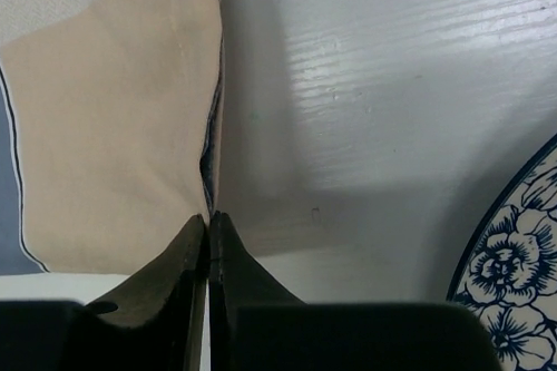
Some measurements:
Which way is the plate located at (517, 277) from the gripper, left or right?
Right
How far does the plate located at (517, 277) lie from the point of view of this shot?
Roughly 12.9 centimetres
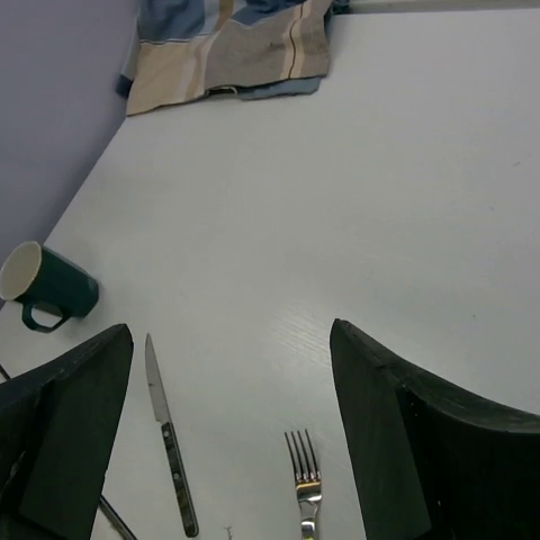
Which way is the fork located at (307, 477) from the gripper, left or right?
Right
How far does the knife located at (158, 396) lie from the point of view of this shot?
Roughly 50.8 centimetres
